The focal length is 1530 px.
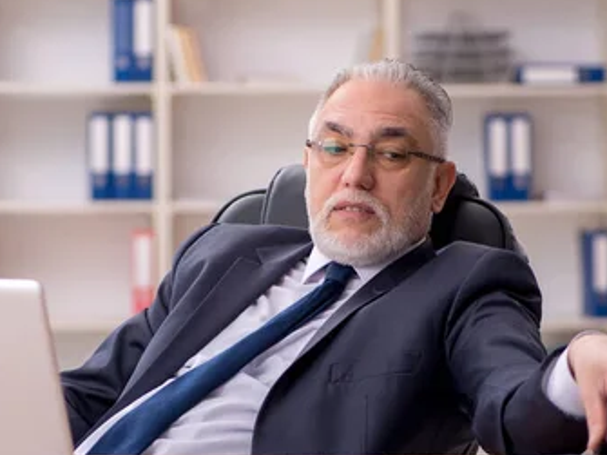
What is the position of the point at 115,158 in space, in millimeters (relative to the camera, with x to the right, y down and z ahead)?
(-639, -234, 5183)

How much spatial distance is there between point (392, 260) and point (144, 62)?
2973 millimetres

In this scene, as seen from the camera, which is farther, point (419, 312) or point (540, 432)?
point (419, 312)

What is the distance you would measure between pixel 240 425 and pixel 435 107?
63 cm

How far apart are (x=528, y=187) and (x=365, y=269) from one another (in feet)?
9.90

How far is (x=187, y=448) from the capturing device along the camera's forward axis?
2.12m

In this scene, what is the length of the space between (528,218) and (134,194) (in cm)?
145

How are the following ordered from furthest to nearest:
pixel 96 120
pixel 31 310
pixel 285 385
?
pixel 96 120 > pixel 285 385 > pixel 31 310

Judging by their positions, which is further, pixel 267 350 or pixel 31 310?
pixel 267 350

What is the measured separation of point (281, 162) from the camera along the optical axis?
5512 millimetres

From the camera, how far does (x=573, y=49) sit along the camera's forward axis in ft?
18.2

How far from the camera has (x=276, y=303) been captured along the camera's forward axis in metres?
2.43

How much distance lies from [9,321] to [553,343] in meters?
4.29

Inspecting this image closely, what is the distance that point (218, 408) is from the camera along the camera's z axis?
2.17m

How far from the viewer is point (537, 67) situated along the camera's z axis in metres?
5.29

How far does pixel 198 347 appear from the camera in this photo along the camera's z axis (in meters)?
2.32

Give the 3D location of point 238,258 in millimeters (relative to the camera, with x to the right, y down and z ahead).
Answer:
(-105, 49, 2461)

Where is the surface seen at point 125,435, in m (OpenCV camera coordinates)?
(-0.25, 0.29, 2.13)

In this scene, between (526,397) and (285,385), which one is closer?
(526,397)

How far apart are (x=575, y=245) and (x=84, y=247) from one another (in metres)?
1.77

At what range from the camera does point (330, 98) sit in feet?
8.09

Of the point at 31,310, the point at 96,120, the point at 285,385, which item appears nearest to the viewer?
the point at 31,310

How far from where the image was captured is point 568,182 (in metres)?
5.56
